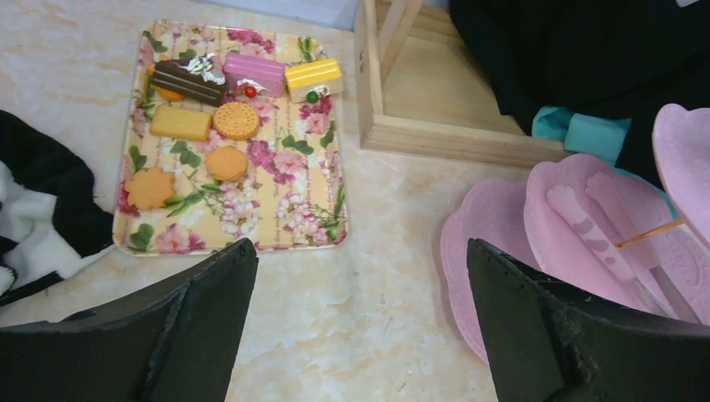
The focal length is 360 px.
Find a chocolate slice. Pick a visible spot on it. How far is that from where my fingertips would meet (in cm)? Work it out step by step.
Where the fingertips would meet: pixel (360, 248), depth ≈ 14.9 cm
Chocolate slice: pixel (193, 75), depth ≈ 36.8 cm
Forward = object depth - fingertip depth = 36.8 - 14.9 = 21.9 cm
Right of the fingertips ≈ -17.1 cm
Down from the fingertips ≈ -14.8 cm
Distance = √(forward² + right² + down²) = √(21.9² + (-17.1)² + (-14.8)²) = 31.5 cm
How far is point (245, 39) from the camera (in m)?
0.466
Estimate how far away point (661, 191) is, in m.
0.375
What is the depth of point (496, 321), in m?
0.117
